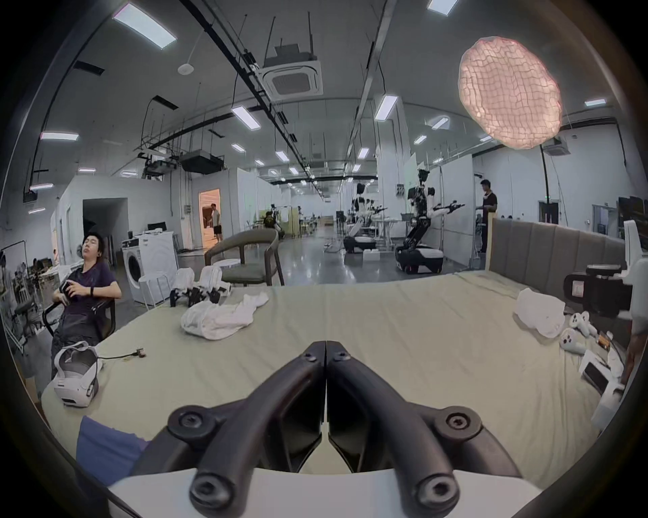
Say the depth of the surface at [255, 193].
around 7.21 m

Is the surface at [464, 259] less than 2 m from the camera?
nope

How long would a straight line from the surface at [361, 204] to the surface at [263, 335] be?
around 3.82 m

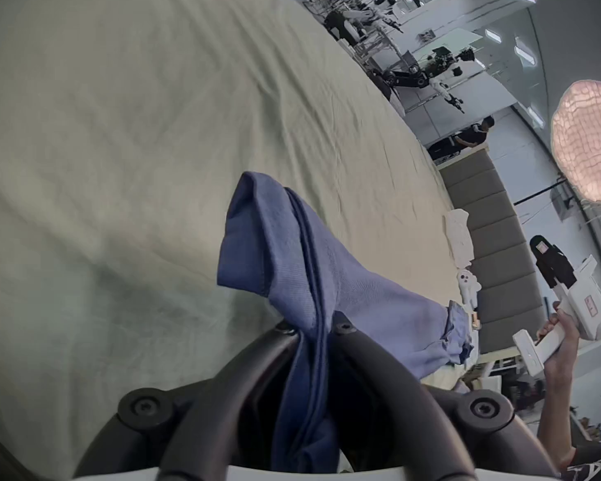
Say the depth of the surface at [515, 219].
around 0.84 m

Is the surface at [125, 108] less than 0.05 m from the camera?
nope

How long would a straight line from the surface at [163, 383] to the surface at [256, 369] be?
around 0.09 m

